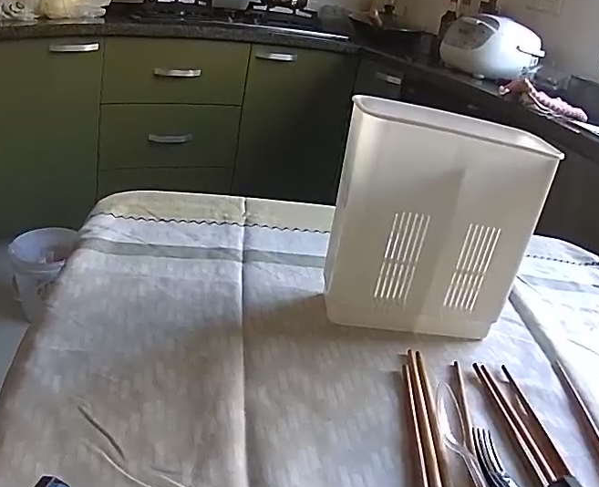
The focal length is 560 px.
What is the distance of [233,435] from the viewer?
29.2cm

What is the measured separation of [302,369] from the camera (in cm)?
35.6

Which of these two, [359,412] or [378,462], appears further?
[359,412]

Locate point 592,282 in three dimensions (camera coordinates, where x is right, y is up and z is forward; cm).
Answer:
(33.3, -3.5, 57.8)

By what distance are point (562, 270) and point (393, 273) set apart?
0.31 metres

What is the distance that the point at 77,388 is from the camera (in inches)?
12.01

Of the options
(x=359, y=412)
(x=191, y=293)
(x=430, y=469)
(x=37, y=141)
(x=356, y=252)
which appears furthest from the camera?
(x=37, y=141)

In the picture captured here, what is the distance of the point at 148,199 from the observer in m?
0.57

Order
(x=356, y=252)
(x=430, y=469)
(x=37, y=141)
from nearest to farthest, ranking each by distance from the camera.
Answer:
(x=430, y=469), (x=356, y=252), (x=37, y=141)

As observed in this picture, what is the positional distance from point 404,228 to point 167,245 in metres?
0.21

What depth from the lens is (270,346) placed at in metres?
0.37

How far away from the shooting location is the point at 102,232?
483mm

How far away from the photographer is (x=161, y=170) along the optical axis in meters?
1.85

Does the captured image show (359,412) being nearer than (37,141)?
Yes

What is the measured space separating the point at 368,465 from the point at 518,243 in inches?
7.71

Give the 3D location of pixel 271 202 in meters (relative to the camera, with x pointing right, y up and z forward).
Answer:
(-0.030, 0.045, 0.606)

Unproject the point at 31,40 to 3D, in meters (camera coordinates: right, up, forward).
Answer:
(-0.788, 0.630, 1.467)

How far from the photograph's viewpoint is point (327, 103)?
1965 millimetres

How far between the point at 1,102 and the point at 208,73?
66.2 centimetres

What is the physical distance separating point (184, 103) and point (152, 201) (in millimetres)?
1293

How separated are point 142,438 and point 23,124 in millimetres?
1586

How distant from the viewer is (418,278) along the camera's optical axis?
0.39 m

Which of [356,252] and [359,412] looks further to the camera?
[356,252]
